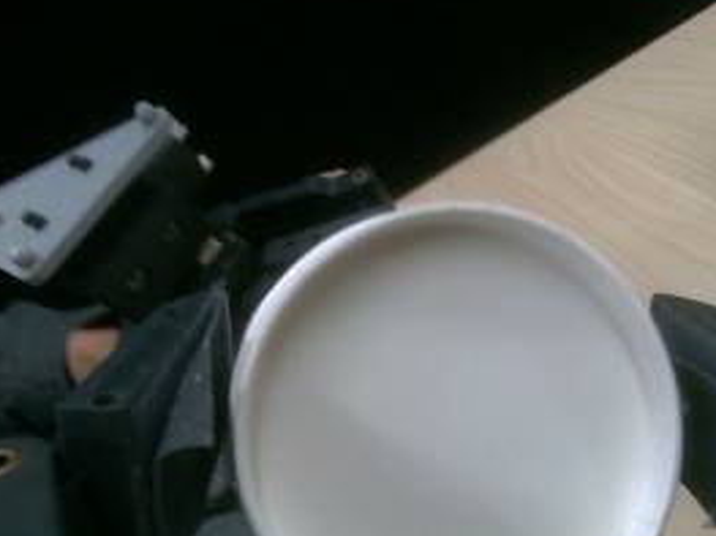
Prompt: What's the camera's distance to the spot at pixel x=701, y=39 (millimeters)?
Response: I'd estimate 449 millimeters.

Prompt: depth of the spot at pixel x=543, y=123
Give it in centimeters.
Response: Looks like 47.8 centimeters.

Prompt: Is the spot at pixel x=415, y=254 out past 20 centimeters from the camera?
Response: Nope

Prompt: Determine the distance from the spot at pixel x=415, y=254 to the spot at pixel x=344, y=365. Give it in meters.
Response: About 0.018 meters apart.

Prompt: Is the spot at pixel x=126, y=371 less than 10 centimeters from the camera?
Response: Yep

